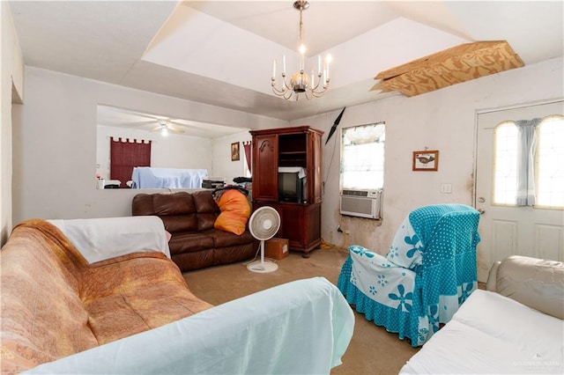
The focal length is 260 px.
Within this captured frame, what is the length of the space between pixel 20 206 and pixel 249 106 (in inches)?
118

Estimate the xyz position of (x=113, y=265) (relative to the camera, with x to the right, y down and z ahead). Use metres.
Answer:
(-1.22, 0.56, 1.87)

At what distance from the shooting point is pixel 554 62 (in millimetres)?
2385

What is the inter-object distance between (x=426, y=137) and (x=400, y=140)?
335 mm

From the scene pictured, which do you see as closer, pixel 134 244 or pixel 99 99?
pixel 134 244

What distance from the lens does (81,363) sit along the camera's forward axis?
1.64ft

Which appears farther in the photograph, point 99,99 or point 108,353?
point 99,99

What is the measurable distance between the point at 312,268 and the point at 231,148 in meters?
3.58

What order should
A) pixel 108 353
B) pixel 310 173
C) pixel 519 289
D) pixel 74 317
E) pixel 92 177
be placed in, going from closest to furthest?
pixel 108 353, pixel 74 317, pixel 519 289, pixel 92 177, pixel 310 173

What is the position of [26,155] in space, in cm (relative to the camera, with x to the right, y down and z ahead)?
(-267, -34, 270)

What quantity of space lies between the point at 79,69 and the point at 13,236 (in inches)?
85.2

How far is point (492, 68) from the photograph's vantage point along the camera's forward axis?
256 cm

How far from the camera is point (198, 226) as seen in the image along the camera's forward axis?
366cm

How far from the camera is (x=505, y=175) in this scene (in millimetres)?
2719

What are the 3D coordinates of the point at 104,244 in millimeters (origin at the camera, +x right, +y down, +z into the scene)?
(-1341, 429, 1953)

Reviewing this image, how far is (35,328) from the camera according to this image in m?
0.78

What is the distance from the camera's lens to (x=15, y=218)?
2676 millimetres

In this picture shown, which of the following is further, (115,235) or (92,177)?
(92,177)

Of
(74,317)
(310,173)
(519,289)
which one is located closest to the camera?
(74,317)

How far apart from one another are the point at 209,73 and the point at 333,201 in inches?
107

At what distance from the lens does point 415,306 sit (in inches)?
68.8

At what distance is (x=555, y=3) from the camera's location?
5.24 ft

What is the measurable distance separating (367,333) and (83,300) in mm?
1918
